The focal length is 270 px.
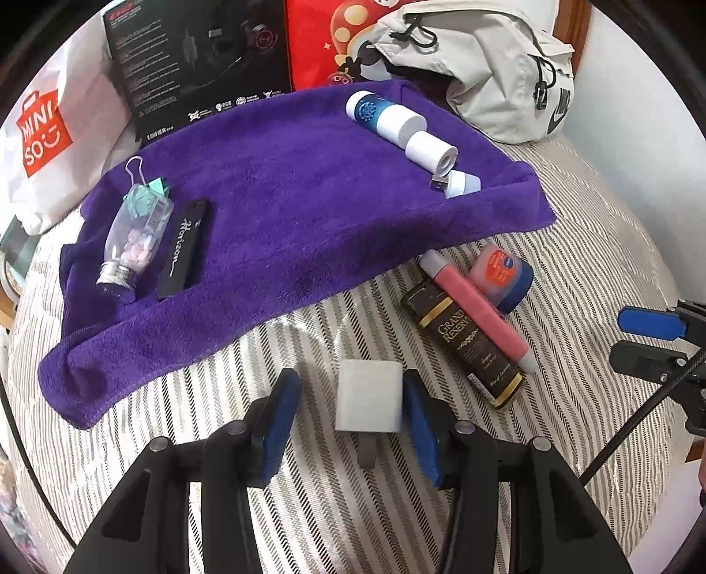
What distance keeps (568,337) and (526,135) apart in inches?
9.64

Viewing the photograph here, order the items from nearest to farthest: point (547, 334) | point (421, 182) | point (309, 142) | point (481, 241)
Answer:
point (547, 334), point (481, 241), point (421, 182), point (309, 142)

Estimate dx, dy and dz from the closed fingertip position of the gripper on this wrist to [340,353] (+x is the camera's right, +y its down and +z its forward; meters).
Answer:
(-0.004, -0.012, 0.000)

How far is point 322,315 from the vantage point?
0.140m

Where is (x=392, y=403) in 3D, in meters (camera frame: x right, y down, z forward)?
(0.017, 0.038, 0.100)

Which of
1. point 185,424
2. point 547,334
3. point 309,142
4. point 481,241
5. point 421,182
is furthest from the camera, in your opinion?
point 309,142

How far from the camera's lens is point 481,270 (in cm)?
13.6

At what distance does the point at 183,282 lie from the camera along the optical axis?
0.434 feet

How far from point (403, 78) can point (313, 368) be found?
0.357 meters

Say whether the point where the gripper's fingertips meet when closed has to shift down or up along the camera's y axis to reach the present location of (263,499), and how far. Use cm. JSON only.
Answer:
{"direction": "down", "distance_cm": 5.5}

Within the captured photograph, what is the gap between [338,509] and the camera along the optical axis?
9.7 centimetres

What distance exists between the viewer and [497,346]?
12.3 centimetres

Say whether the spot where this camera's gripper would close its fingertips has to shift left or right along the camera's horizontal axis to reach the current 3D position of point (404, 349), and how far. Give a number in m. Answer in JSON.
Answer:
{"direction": "right", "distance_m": 0.028}

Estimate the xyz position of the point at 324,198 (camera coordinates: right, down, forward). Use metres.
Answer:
(-0.017, -0.073, 0.174)

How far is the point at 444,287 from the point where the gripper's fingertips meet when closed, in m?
0.068

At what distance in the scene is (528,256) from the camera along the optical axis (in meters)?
0.160

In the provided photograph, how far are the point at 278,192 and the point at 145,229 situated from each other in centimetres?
9.9

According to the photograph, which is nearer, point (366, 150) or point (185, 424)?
point (185, 424)

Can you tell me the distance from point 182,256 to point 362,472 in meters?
0.153

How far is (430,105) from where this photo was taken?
0.656 ft

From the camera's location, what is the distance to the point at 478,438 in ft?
0.224

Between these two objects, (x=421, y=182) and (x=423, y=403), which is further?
(x=421, y=182)

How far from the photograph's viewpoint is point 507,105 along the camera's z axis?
18.8cm

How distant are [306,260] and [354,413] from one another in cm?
6.6

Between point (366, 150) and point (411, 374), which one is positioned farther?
point (366, 150)

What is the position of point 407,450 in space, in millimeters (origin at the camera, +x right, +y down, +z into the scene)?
(27, 66, 110)

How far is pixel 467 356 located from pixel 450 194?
10.9 cm
